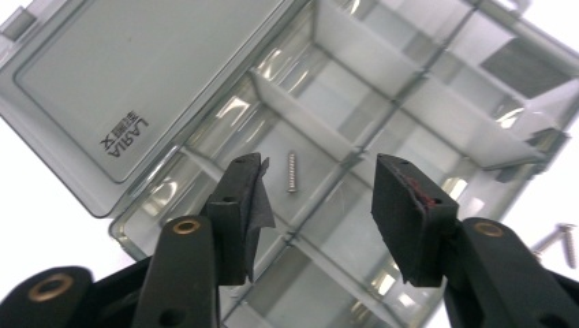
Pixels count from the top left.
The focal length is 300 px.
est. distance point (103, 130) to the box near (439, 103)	18cm
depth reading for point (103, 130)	16cm
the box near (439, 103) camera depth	14cm
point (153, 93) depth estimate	18cm
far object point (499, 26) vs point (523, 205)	point (523, 205)
